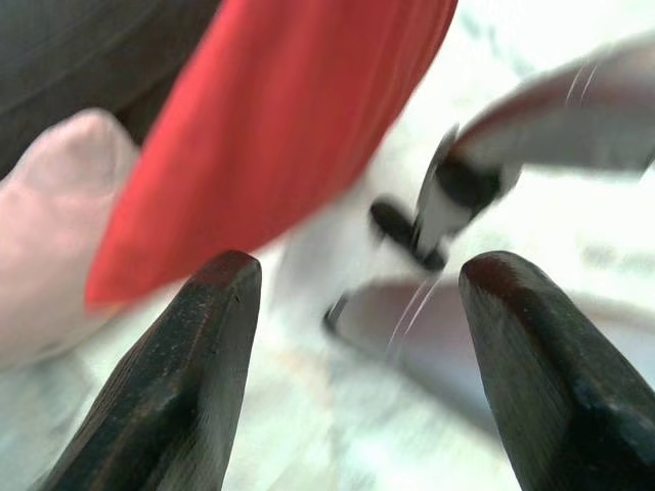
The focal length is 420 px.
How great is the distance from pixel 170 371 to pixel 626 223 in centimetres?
96.4

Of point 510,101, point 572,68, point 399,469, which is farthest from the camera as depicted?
point 399,469

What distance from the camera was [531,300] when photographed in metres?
0.075

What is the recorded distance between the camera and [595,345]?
2.49 inches

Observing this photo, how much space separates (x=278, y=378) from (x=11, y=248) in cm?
43.2

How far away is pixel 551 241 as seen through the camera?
2.590ft

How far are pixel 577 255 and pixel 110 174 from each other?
0.807 metres

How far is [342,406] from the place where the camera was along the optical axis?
0.714 m

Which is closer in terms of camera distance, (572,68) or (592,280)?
(572,68)

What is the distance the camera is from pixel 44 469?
2.324 feet

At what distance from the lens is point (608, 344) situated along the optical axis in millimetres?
65

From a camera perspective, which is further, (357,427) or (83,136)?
(357,427)

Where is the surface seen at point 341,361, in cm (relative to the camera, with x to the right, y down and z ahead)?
(1.8, 20.8, 72.5)

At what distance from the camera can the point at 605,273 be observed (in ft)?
2.588

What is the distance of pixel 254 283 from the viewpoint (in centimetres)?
9.6

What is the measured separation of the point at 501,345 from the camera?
79 mm

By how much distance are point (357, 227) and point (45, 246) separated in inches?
18.83

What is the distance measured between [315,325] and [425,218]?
296 mm

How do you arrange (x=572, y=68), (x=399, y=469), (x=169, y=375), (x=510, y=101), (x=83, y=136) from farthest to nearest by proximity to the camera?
1. (x=399, y=469)
2. (x=83, y=136)
3. (x=510, y=101)
4. (x=572, y=68)
5. (x=169, y=375)

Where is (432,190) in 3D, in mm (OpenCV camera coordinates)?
(117, -60, 482)

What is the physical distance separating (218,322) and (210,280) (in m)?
0.015

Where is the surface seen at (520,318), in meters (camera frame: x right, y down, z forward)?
(0.033, 0.013, 0.072)

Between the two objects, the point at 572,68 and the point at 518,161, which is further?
the point at 518,161
